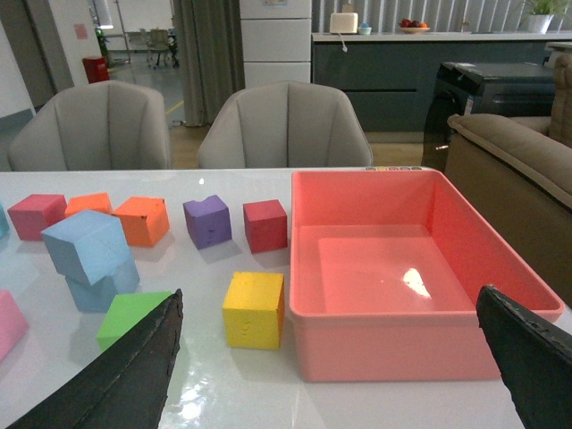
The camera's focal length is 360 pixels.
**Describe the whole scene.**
A robot gripper with dark fingers reaches over a light-coloured table with scattered colourful blocks and an empty reddish-pink bin. Behind the table are two rounded chairs and part of a brown couch. Cabinets, a counter and a grey curtain are visible in the background.

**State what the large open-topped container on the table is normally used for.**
It is normally used for holding or storing loose items.

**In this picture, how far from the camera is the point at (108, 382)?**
About 6.7 cm.

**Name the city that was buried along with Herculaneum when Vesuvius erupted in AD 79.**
Pompeii

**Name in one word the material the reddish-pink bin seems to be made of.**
Plastic

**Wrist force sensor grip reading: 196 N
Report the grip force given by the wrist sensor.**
196 N

